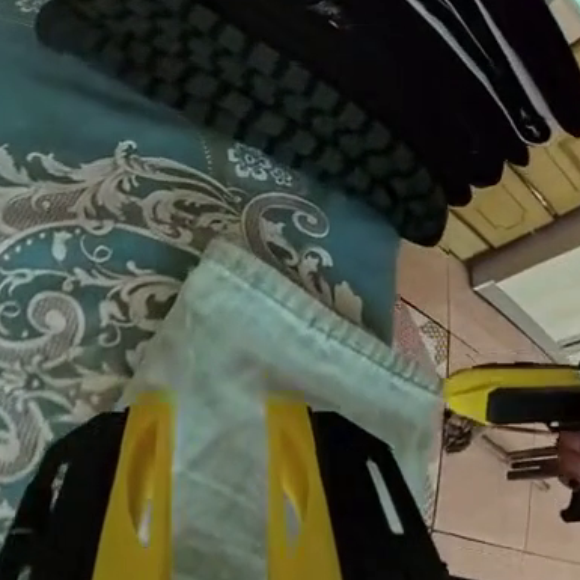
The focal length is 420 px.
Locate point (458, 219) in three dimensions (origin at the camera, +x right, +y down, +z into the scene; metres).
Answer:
(0.800, -0.364, 2.002)

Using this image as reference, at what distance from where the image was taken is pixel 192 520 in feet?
0.96

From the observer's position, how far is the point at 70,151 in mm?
375

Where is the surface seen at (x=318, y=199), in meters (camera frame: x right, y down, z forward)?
(0.035, -0.108, 0.514)

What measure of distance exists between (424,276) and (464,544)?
3.979ft

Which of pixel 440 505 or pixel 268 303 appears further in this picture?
pixel 440 505

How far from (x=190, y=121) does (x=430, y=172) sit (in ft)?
0.94

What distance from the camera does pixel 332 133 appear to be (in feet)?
1.60

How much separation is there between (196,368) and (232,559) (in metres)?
0.17

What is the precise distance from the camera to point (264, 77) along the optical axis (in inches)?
17.58

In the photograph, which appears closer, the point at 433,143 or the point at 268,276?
the point at 268,276

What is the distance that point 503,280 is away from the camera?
2.15m

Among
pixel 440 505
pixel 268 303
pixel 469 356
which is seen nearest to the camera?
pixel 268 303

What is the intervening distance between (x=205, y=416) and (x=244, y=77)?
1.165 ft

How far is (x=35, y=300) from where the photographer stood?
303mm

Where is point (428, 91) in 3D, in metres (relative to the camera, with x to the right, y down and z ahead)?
(0.160, -0.231, 0.466)

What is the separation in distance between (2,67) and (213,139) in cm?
25.0

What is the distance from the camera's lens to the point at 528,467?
1.89 m

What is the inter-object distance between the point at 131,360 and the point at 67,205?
0.15 meters

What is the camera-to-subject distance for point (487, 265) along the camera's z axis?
88.02 inches

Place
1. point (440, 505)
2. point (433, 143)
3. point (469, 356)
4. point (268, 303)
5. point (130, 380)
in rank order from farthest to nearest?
point (469, 356), point (440, 505), point (433, 143), point (268, 303), point (130, 380)

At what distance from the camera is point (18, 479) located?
240mm
